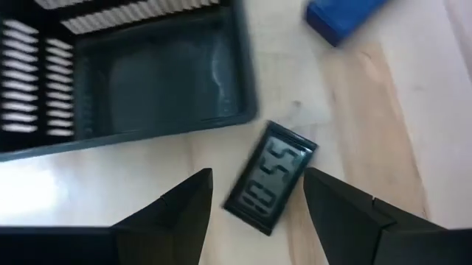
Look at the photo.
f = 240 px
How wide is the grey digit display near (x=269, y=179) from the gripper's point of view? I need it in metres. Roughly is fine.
0.03 metres
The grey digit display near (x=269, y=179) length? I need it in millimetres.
62 millimetres
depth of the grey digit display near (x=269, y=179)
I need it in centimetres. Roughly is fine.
15 centimetres
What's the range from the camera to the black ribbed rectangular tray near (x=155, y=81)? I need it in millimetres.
176 millimetres
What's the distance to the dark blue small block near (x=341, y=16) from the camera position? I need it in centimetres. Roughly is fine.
15 centimetres
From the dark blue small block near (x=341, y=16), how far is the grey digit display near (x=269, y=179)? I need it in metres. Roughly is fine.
0.11 metres
